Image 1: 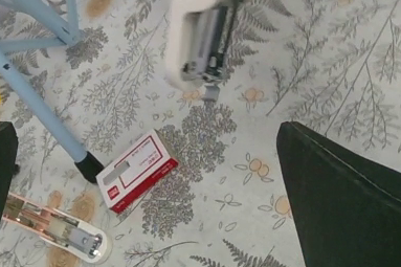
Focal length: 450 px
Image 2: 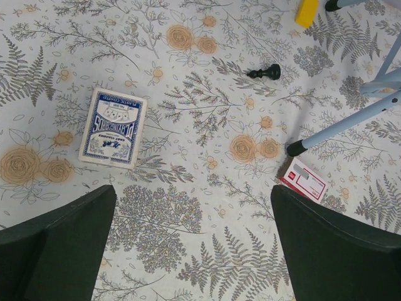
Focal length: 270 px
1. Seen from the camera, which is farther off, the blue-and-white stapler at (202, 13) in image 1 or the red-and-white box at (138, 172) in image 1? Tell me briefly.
It's the red-and-white box.
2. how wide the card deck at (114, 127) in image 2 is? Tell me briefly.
6.4 cm or so.
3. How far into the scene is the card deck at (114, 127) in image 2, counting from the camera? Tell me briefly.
Roughly 32.2 cm from the viewpoint.
